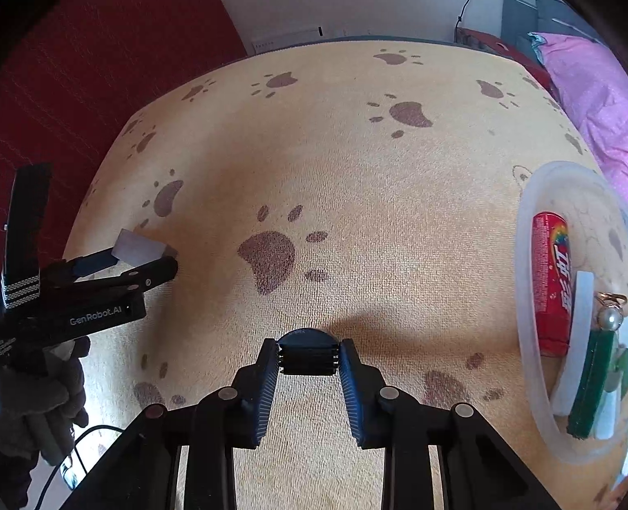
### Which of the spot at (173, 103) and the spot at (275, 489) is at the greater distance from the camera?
the spot at (173, 103)

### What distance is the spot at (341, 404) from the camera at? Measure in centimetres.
12.4cm

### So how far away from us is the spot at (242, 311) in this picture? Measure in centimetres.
15.8cm

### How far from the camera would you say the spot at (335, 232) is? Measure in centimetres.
16.5cm

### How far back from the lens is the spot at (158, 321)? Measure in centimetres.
17.0cm

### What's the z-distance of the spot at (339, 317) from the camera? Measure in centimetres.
14.4cm

